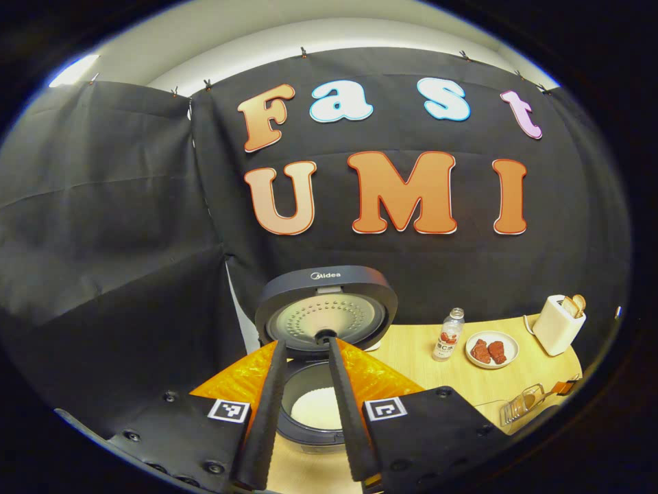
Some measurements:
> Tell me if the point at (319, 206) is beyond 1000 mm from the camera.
No
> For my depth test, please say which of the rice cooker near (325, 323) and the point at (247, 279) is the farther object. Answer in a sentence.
The point at (247, 279), it's more distant.
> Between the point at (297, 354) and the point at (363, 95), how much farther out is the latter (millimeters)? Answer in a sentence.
My estimate is 223 mm.
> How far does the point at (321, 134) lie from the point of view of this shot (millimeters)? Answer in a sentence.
It's about 716 mm away.
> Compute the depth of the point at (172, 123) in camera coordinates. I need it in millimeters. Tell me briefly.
Looks like 716 mm.
